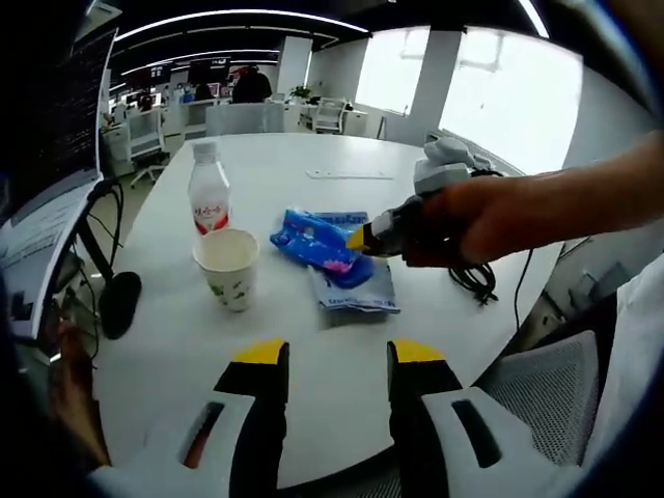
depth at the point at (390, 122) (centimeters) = 322.3
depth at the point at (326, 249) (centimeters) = 31.2
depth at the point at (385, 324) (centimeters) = 26.1
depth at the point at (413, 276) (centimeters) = 33.9
